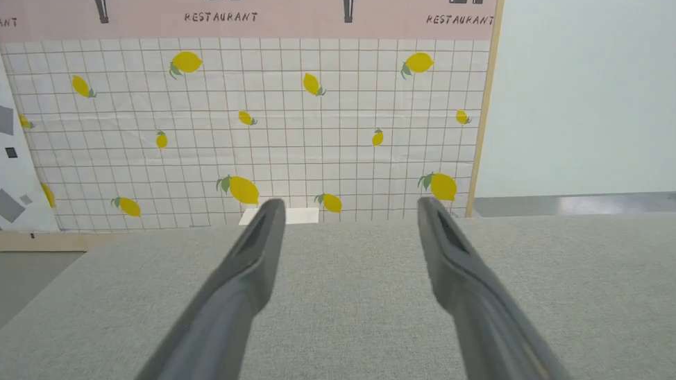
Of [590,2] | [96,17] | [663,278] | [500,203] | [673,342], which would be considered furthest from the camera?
[500,203]

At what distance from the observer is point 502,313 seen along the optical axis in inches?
2.73

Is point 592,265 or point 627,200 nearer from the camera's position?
point 592,265

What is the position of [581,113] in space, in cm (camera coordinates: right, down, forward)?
(83.0, -26.2, 113.1)

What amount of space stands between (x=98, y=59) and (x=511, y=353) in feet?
3.433

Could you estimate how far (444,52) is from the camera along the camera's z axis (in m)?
0.862

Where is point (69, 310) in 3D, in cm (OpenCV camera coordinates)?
(-27.2, 12.2, 33.5)

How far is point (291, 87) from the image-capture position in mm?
875

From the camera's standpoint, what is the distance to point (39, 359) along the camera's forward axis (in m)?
0.280

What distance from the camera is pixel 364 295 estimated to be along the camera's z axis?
33.1 cm

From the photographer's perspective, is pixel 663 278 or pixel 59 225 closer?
pixel 663 278

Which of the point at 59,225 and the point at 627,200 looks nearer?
the point at 59,225

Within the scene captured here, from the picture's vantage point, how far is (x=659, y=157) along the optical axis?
3.998 feet

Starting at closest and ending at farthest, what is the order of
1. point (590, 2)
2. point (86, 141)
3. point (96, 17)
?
1. point (96, 17)
2. point (86, 141)
3. point (590, 2)

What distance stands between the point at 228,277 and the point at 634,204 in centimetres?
169.8

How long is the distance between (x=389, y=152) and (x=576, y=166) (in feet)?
2.499

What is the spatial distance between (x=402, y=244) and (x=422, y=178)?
607 millimetres

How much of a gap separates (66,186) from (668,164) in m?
2.053

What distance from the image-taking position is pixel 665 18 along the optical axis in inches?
40.33

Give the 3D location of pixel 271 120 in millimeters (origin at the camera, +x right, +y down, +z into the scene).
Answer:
(-177, -189, 907)

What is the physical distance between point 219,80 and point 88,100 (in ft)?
1.148

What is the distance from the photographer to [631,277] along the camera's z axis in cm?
35.4

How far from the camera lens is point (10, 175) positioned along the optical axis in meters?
0.934
